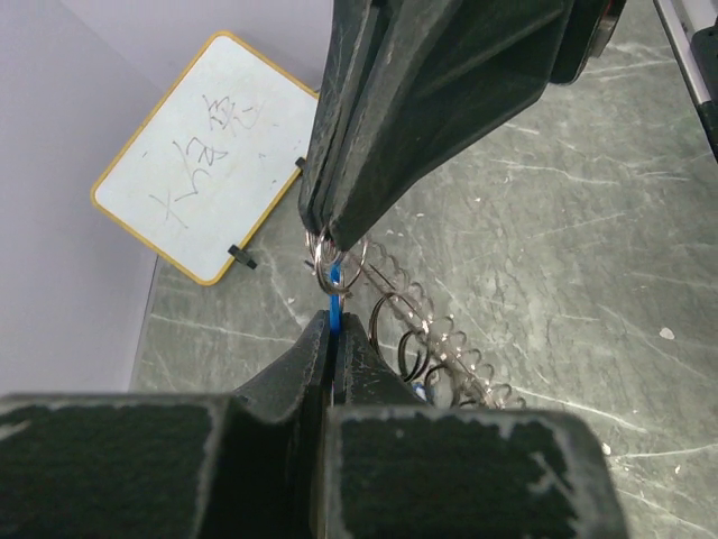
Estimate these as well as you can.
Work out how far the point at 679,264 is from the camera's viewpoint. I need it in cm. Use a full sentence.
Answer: The picture puts the point at 679,264 at a depth of 37.1 centimeters.
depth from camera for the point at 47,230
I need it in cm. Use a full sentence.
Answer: Along the camera's viewing axis, the point at 47,230 is 56.8 centimeters out.
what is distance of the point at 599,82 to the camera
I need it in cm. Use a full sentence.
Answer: The point at 599,82 sits 46.9 centimeters from the camera.
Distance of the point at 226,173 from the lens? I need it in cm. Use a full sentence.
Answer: The camera sees the point at 226,173 at a depth of 58.9 centimeters.
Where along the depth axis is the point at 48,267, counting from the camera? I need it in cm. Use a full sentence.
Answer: The point at 48,267 appears at a camera distance of 56.4 centimeters.
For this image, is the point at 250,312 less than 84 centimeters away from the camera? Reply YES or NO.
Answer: YES
